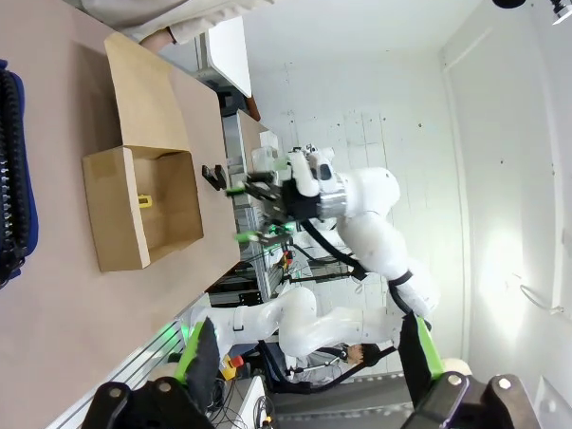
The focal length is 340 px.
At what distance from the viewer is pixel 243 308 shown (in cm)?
103.7

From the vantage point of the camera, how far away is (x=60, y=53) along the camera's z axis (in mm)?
405

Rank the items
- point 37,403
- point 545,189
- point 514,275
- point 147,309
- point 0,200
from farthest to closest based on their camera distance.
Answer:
1. point 514,275
2. point 545,189
3. point 147,309
4. point 37,403
5. point 0,200

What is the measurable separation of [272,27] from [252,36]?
0.192 m

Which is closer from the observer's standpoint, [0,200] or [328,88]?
[0,200]

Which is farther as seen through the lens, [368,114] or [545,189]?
[368,114]

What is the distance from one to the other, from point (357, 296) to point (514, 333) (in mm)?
1709

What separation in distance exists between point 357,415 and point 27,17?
3758 millimetres

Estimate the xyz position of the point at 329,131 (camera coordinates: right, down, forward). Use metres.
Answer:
(0.433, -0.827, 3.336)

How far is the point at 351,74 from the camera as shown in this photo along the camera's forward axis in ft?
10.550

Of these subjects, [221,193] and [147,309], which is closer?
[147,309]

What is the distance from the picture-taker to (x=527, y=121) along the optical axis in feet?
5.977

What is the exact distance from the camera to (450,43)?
2761mm

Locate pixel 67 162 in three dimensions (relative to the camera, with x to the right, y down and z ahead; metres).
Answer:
(-0.320, -0.077, 0.431)

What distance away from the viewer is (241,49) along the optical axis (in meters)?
1.569

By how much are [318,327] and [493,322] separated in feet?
8.620

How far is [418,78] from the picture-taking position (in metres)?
3.141

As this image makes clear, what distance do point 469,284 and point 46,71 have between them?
3897 mm

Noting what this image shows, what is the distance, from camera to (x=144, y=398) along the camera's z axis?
0.301ft

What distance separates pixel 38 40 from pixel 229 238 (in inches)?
32.81

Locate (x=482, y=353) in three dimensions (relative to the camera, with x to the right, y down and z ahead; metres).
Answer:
(2.035, 1.431, 2.950)

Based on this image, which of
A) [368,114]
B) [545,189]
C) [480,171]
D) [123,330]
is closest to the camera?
[123,330]

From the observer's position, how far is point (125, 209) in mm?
461
